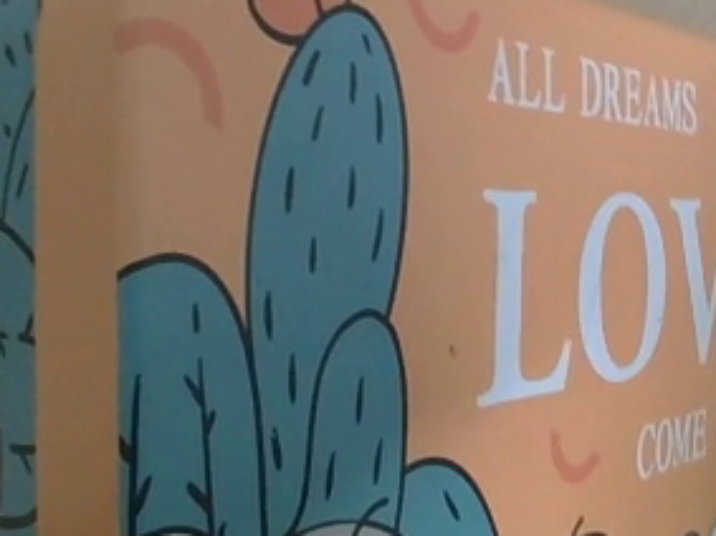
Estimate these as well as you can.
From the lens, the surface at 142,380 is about 8.1 cm away.
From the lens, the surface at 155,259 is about 8.1 cm away.
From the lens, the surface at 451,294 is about 10.6 cm away.
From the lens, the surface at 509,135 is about 11.2 cm away.
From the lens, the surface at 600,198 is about 12.7 cm away.
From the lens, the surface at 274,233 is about 8.9 cm away.
